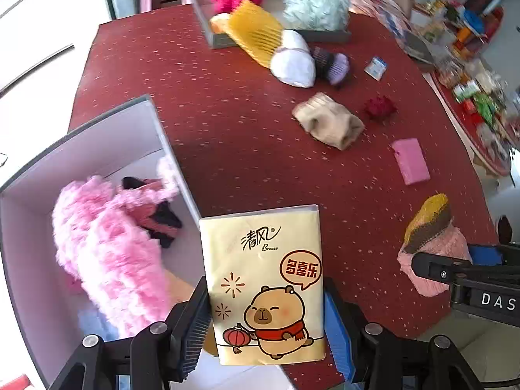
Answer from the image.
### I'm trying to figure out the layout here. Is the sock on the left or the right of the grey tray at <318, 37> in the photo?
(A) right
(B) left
(A) right

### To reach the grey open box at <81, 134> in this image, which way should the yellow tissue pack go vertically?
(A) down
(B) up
(B) up

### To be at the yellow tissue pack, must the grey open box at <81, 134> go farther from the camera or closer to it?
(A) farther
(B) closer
(B) closer

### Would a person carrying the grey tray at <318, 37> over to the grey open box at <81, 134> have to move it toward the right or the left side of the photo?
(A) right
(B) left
(B) left

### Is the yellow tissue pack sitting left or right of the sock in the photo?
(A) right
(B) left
(B) left

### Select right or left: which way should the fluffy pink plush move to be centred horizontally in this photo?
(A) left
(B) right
(B) right

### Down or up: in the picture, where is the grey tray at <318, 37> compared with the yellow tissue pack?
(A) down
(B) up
(B) up

